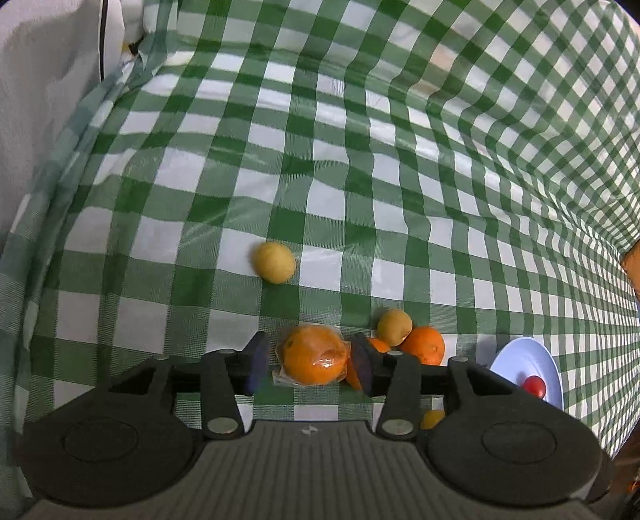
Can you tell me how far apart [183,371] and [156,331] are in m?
0.093

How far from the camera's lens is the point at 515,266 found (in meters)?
0.311

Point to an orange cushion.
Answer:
[632,264]

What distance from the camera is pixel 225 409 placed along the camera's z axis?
0.214ft

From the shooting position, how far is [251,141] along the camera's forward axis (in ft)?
0.765

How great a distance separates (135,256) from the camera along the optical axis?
0.169 meters

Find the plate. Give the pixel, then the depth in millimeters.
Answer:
[524,368], 257 millimeters

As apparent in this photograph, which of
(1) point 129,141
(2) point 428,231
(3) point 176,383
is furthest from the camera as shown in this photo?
(2) point 428,231

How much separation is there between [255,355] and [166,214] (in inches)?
5.31

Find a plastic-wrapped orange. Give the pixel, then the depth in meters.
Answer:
(313, 354), 0.147 meters

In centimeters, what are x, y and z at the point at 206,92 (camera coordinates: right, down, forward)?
(-10.4, -17.0, 24.0)

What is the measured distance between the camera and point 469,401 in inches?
2.52

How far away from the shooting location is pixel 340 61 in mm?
291

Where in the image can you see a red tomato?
(534, 386)

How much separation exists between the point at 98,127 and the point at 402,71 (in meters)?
0.340

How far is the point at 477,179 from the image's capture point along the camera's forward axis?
0.337 m

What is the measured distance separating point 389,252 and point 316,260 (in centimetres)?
6.8

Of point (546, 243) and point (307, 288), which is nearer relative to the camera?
point (307, 288)

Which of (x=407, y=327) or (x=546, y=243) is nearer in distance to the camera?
(x=407, y=327)

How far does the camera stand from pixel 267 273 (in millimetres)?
192

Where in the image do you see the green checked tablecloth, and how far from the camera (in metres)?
[360, 160], 0.271 metres

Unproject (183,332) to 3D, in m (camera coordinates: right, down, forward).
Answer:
(-0.079, 0.040, 0.167)
